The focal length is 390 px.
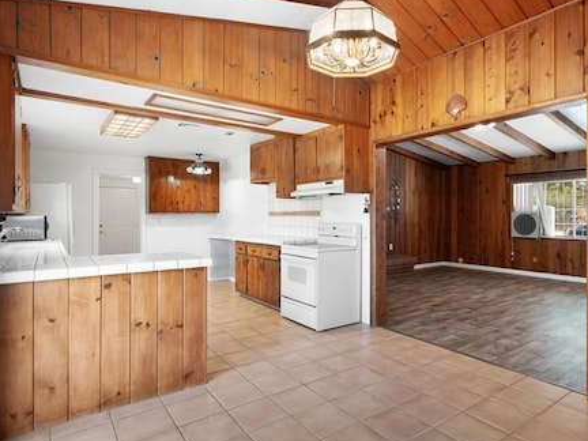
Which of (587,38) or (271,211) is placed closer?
(587,38)

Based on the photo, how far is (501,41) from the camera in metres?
2.95

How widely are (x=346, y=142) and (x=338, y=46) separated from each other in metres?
2.23

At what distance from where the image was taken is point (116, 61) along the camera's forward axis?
107 inches

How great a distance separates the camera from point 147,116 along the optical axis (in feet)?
12.9

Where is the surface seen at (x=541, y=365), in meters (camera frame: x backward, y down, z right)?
(-3.08, 1.19, 2.04)

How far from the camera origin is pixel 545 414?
2.32 m

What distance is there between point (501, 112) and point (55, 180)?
6.73 m

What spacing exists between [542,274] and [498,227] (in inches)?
50.2

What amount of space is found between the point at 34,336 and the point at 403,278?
253 inches

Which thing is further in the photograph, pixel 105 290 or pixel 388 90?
pixel 388 90

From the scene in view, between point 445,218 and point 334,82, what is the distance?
253 inches

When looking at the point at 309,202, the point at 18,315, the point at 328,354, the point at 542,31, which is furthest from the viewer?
the point at 309,202

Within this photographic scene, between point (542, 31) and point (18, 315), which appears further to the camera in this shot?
point (542, 31)

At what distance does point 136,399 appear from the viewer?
2.60m

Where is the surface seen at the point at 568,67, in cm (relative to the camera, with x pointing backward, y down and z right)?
(-257, -107, 191)

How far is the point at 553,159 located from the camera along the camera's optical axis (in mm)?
7284

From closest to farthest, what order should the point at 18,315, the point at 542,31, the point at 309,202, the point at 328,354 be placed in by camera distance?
the point at 18,315
the point at 542,31
the point at 328,354
the point at 309,202

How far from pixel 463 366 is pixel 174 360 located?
2226 mm

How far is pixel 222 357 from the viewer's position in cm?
339

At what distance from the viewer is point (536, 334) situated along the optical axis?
3.90 metres

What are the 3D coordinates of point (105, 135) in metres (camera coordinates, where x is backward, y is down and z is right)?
(-5.20, -1.12, -2.45)

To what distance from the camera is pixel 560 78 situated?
2609 millimetres
